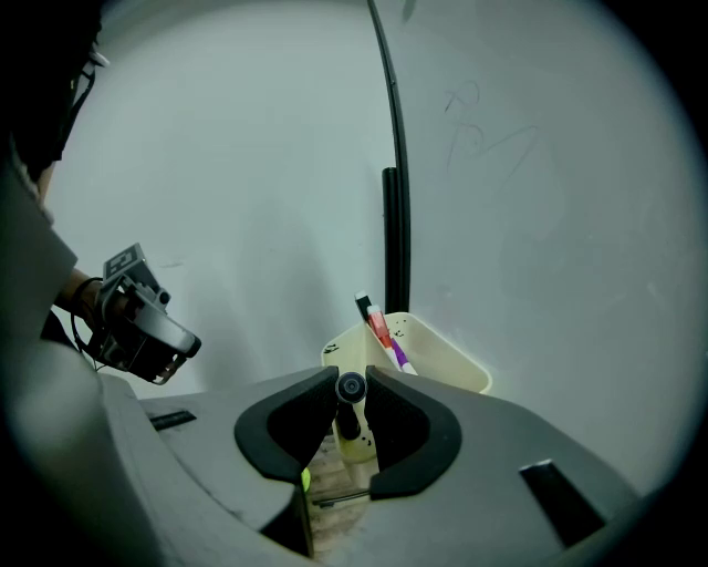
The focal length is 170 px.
Question: How far away from the viewer does the black whiteboard marker at x=351, y=388 sit?
Answer: Around 3.7 in.

Question: depth check: the spot at pixel x=342, y=344 beyond the spot at pixel x=248, y=246?
Answer: No

Question: From where this photo was taken, how far away is the spot at pixel x=294, y=178?
Answer: The spot at pixel x=294, y=178 sits about 20.1 in away.

Question: Now determine: the spot at pixel x=486, y=328 or the spot at pixel x=292, y=257, which is farther from the camera?
Answer: The spot at pixel x=292, y=257 is the farther one.

Question: How far is the spot at pixel x=413, y=130 from me, looking through this camera?
Answer: It's 5.0 in away.

